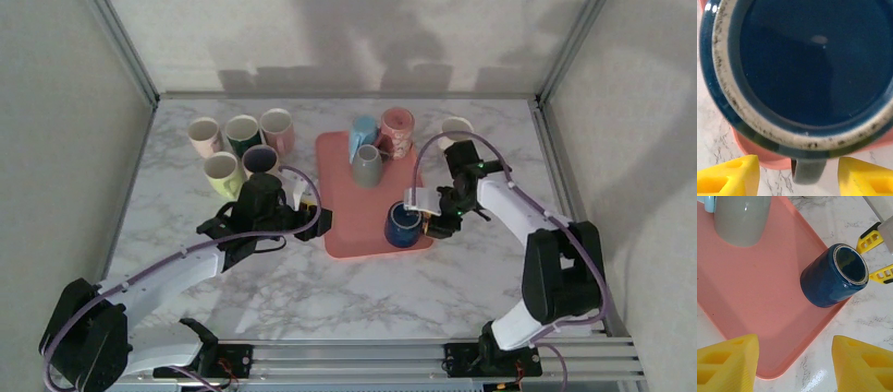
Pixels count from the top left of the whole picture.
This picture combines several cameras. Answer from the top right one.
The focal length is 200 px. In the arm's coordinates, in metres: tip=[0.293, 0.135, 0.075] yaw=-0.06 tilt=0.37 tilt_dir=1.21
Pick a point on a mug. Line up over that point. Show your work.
Mug: at (813, 52)
Where the gripper would land: (799, 165)
Error right in the picture ≈ 0.002 m
Error up in the picture ≈ 0.050 m
Picture right, in the arm's axes = (cos(yaw), sin(yaw)) = (cos(-0.06), sin(-0.06)) = (0.998, -0.060)
Picture up, in the arm's axes = (-sin(yaw), cos(yaw)) = (0.060, 0.998)
Move = error right × picture right + error up × picture up = 0.002 × (0.998, -0.060) + 0.050 × (0.060, 0.998) = (0.005, 0.050) m
Target = tip + move = (0.293, 0.135) + (0.005, 0.050) = (0.298, 0.185) m
Length of the move = √(0.005² + 0.050²) = 0.050 m
Lined up before the move (within 0.02 m)? 0.050 ≥ 0.02, so no
